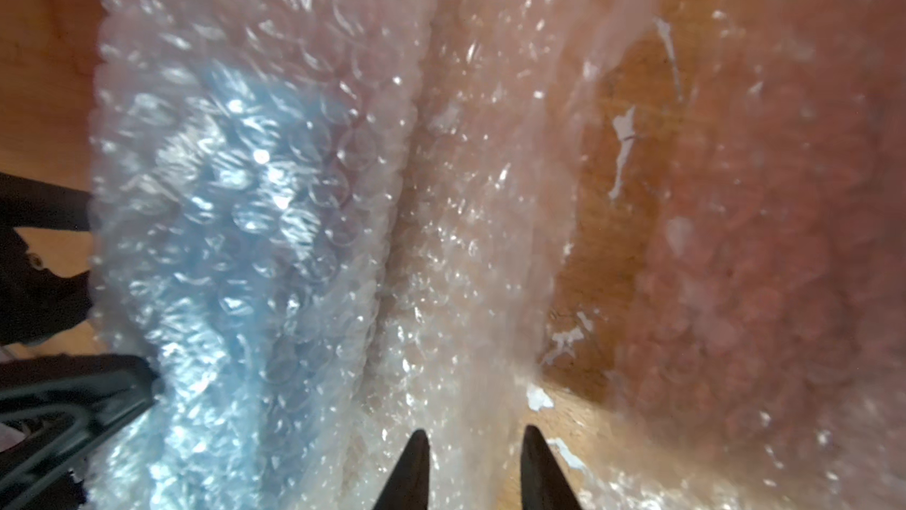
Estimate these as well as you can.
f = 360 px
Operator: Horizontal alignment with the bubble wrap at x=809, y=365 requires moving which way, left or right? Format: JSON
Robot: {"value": "right"}
